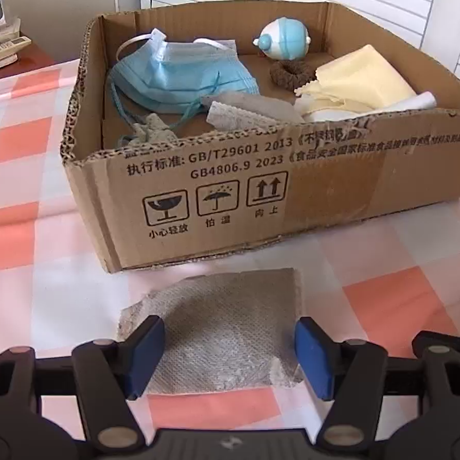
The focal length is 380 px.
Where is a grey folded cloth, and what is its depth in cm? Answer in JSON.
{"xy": [223, 325], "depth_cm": 14.7}
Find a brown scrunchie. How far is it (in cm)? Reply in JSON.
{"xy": [290, 73], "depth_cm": 30.6}
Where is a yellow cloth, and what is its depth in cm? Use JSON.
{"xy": [359, 81], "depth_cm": 26.7}
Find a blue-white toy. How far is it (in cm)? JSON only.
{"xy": [282, 40], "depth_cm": 33.3}
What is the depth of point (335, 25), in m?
0.360
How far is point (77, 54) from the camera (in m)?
0.884
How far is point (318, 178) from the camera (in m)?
0.188
